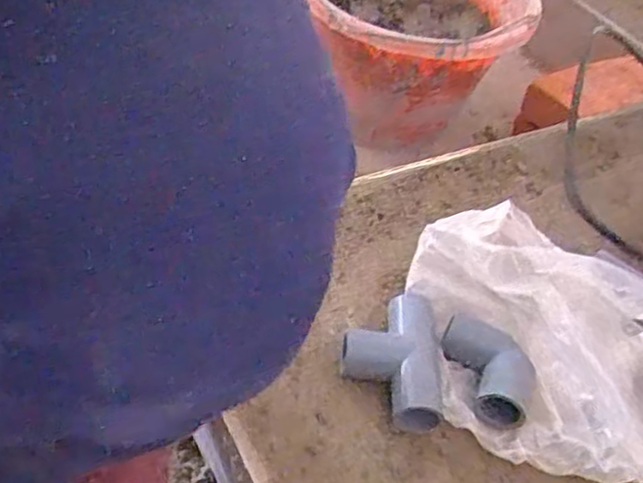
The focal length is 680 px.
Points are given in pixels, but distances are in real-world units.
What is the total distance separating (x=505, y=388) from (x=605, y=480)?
70 mm

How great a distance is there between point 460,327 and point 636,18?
0.526 meters

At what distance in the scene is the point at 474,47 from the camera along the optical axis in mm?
570

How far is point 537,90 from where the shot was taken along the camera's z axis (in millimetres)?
704

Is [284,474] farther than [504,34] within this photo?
No

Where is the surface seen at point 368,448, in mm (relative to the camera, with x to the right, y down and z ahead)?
(26, 117, 393)

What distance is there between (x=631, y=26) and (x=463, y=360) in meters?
0.537

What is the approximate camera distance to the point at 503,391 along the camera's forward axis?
41.0 centimetres

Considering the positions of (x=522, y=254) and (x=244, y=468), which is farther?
(x=522, y=254)

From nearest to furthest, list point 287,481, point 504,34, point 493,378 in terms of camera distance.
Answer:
point 287,481
point 493,378
point 504,34

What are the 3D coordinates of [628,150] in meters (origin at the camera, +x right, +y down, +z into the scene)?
(0.256, -0.077, 0.593)

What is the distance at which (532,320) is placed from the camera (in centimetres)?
41.8

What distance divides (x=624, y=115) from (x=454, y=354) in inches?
13.14

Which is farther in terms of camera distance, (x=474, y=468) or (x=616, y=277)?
(x=616, y=277)

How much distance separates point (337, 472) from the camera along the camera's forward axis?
1.241ft

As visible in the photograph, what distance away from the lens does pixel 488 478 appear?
0.394 metres

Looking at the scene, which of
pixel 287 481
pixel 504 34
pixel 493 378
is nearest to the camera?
pixel 287 481

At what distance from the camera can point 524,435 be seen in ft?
1.301

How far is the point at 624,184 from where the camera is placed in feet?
1.868

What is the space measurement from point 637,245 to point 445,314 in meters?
0.194

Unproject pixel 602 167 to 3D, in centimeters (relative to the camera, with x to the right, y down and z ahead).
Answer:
(23.8, -6.4, 60.2)

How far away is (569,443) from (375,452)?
10.7 centimetres

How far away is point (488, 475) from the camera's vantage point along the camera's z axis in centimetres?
39.4
